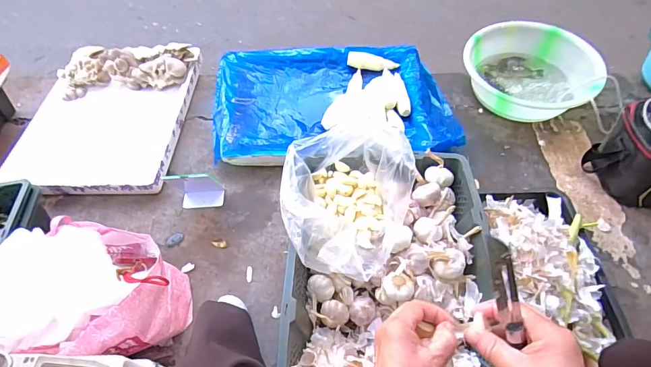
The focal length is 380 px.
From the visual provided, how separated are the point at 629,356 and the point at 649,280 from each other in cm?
49.5

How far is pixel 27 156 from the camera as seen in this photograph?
1.107 m

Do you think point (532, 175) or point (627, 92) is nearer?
point (532, 175)

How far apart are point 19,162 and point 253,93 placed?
2.300ft

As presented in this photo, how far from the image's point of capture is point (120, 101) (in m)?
1.297

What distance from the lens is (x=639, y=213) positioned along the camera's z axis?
3.182ft

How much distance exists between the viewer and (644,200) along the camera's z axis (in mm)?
955

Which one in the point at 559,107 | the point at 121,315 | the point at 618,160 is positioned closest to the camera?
the point at 121,315

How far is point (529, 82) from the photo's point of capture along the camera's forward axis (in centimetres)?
122.0

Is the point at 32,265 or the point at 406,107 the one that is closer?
the point at 32,265

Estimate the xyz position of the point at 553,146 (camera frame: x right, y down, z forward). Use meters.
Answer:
(0.670, -0.108, 1.107)

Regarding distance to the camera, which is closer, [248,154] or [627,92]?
[248,154]

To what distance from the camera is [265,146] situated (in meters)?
1.093

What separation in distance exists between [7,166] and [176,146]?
1.497 ft

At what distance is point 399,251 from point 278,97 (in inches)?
28.97

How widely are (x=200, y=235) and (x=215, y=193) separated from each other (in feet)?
0.427

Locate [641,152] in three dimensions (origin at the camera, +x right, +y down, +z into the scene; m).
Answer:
(0.748, -0.074, 0.893)

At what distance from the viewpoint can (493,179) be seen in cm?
104.9

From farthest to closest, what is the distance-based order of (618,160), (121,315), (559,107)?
(559,107), (618,160), (121,315)

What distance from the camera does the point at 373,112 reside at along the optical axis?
1128mm

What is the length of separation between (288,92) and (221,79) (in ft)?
0.710

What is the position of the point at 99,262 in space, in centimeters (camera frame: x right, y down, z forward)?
(-42.7, 14.9, 71.1)

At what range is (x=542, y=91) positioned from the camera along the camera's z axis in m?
1.183
